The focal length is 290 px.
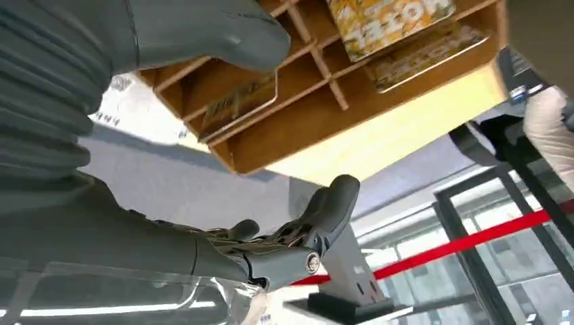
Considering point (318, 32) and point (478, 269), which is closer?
point (318, 32)

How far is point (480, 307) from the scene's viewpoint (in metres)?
2.75

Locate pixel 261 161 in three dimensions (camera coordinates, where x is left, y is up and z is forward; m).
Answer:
(0.020, 0.002, 0.225)

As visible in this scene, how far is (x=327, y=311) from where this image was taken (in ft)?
3.52

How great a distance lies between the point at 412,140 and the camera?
1.783 ft

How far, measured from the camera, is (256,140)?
0.766 ft

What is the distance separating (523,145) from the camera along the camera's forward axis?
2.974ft

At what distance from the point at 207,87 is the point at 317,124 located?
0.08 m

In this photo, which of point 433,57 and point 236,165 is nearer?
point 433,57

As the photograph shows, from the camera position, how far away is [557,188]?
0.82 metres

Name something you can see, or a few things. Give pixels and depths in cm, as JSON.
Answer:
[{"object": "box", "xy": [318, 121], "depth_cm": 21.1}]

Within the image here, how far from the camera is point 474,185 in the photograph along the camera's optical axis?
3021 mm

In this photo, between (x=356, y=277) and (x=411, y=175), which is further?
(x=411, y=175)

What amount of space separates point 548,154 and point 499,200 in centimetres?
283.2

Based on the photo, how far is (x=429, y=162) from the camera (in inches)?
101.73

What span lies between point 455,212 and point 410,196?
0.53 meters

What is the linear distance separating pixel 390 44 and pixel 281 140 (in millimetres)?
100

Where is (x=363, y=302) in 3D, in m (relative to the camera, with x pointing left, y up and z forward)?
(-0.282, -0.513, 1.086)
